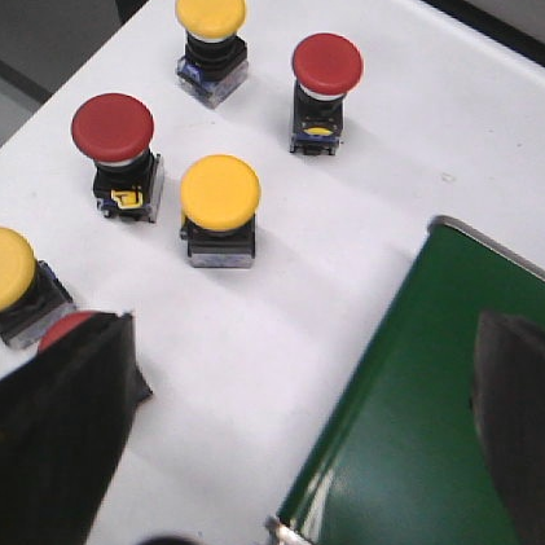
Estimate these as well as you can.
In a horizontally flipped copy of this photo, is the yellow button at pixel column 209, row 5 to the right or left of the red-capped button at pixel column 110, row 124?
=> left
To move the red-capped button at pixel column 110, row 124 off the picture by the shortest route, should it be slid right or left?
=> left
